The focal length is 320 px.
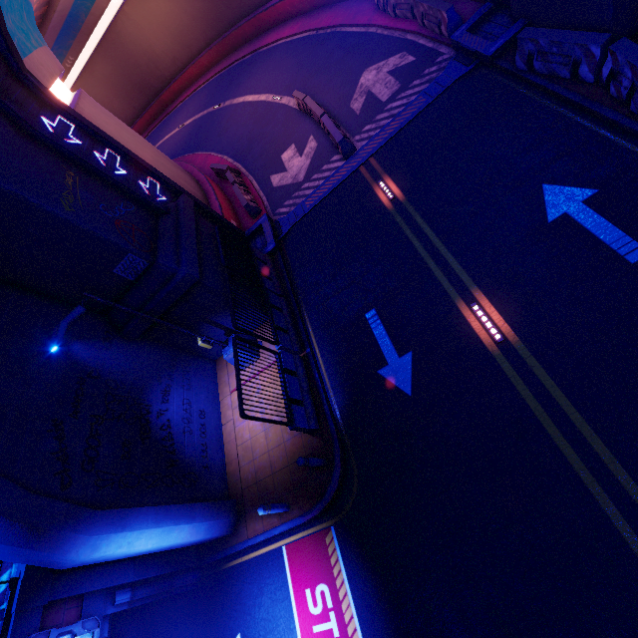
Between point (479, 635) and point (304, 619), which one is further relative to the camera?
point (304, 619)

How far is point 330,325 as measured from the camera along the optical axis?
35.6 feet

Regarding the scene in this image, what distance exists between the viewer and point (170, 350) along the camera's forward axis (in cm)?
1217

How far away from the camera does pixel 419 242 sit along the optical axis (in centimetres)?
987

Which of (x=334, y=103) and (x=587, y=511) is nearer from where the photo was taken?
(x=587, y=511)

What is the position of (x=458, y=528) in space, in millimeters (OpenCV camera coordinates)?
(2932, 4425, 6727)

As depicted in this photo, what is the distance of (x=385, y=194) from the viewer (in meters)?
11.5

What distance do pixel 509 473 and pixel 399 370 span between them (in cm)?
331

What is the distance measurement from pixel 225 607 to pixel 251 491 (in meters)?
3.17

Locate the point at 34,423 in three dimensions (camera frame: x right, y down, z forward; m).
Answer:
(-6.83, 2.50, 7.66)

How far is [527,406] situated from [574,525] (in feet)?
7.01

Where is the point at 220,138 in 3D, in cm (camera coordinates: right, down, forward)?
(-732, -1348, 2377)

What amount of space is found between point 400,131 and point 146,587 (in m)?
17.3

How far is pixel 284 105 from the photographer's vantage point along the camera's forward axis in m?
19.2

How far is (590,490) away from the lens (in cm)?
575

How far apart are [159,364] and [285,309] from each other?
4.89 m

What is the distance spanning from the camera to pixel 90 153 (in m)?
10.2

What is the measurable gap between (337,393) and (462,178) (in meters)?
7.58

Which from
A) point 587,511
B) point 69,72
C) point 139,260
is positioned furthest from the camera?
point 69,72

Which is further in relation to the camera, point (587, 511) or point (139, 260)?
point (139, 260)

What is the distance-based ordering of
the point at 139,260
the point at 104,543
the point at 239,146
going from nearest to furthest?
the point at 104,543 → the point at 139,260 → the point at 239,146

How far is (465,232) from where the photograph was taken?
9.05 meters

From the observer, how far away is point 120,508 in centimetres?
775
